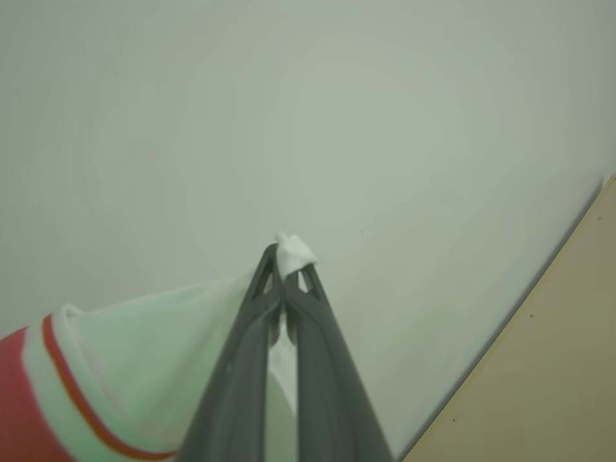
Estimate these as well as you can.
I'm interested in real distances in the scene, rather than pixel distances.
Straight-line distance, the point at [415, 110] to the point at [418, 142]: 5.6 cm.
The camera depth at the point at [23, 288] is 36.2 cm.
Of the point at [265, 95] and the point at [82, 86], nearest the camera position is the point at [82, 86].
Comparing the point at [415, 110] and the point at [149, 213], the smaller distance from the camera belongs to the point at [149, 213].
